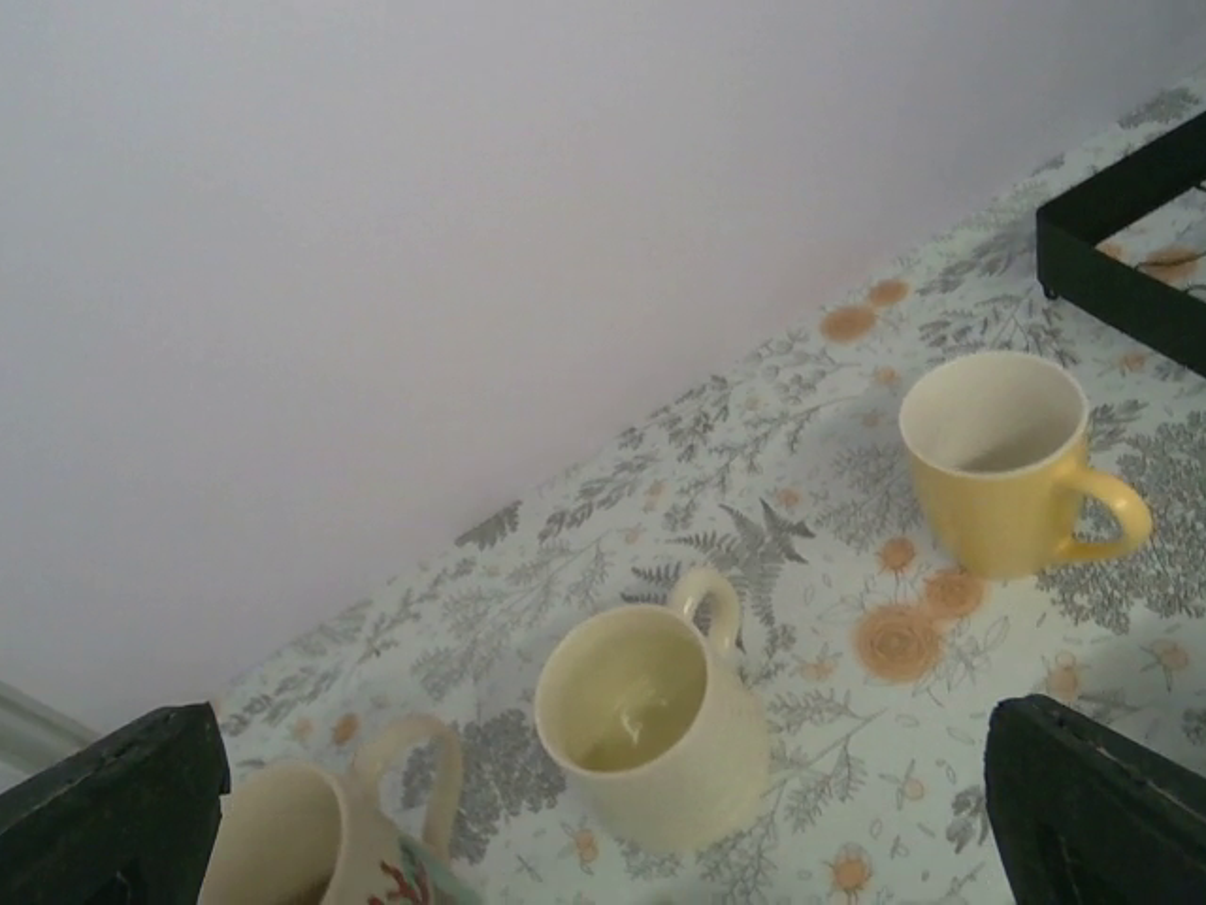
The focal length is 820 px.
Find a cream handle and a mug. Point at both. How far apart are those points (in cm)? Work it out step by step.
Cream handle: pixel (417, 726), depth ≈ 39.4 cm
Mug: pixel (994, 419), depth ≈ 41.8 cm
Gap in the image plane ≈ 32.8 cm
Depth gap = 41.8 - 39.4 = 2.4 cm
Straight-line distance = sqrt(gap in the image plane^2 + depth gap^2) = sqrt(32.8^2 + 2.4^2) = 32.9 cm
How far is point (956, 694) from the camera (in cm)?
40.2
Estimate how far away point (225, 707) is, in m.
0.609
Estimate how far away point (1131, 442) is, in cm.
45.1
